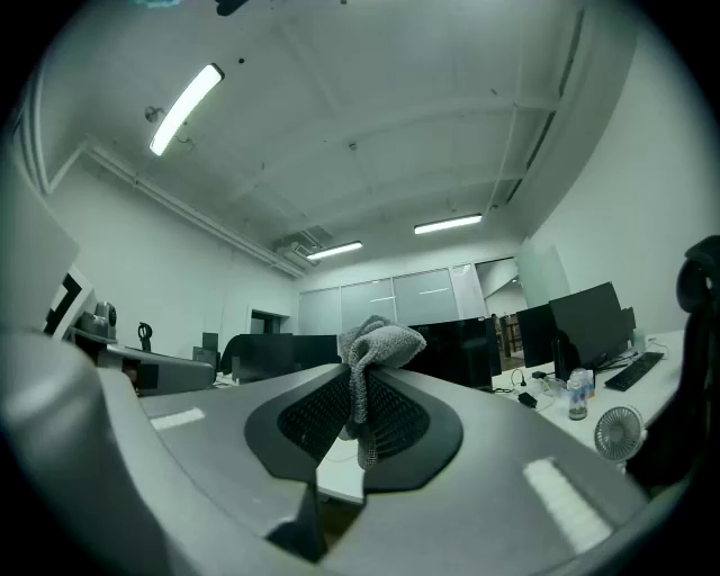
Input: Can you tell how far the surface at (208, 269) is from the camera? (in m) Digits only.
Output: 2.37
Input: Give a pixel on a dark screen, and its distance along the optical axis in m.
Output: (466, 344), 0.63m
